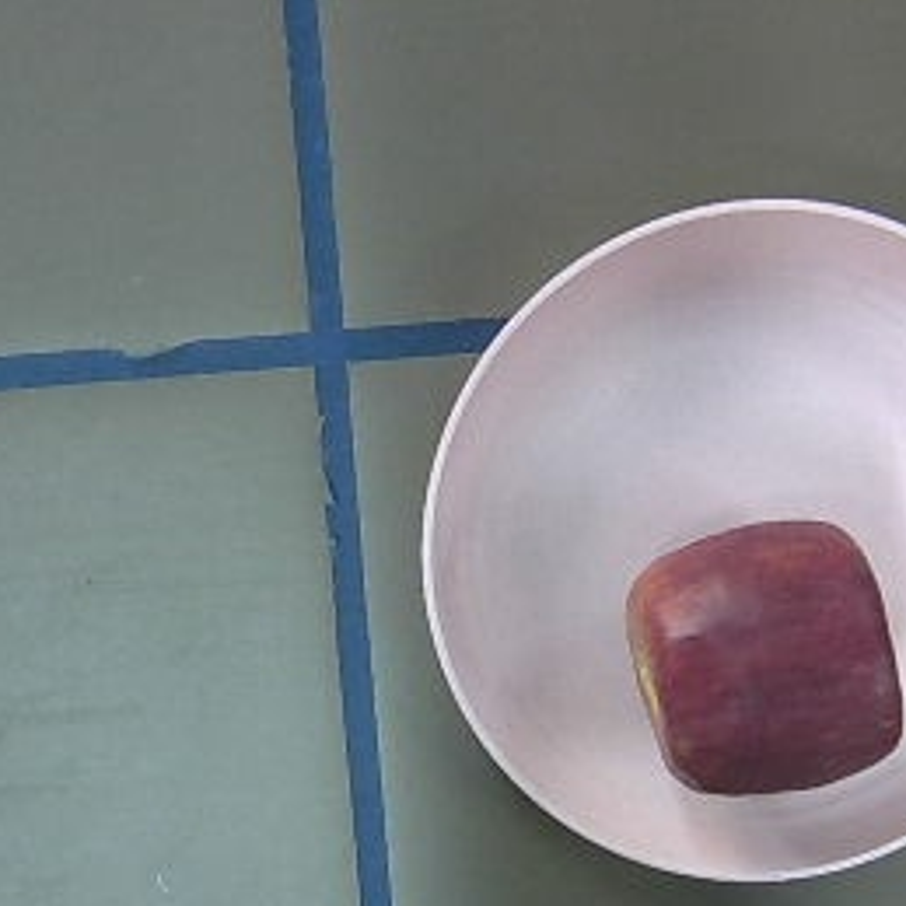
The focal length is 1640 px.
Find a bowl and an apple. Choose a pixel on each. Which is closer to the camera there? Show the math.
Bowl: pixel (750, 362), depth: about 48.2 cm
Apple: pixel (757, 624), depth: about 42.4 cm
Depths: 42.4 < 48.2
Answer: apple
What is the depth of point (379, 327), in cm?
48.2
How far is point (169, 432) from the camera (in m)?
0.486
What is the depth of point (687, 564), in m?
0.440
